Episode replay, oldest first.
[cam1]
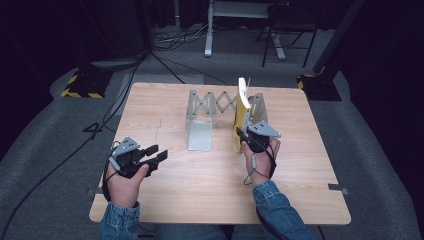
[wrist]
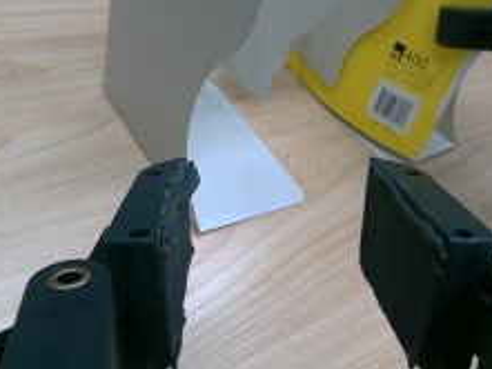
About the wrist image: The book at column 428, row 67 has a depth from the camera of 334 mm.
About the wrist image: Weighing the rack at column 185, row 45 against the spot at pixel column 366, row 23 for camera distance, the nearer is the rack at column 185, row 45.
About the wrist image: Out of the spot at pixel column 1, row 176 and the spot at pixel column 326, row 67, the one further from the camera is the spot at pixel column 326, row 67.
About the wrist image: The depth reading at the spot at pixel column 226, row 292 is 248 mm.
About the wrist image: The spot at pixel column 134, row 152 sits 304 mm from the camera.
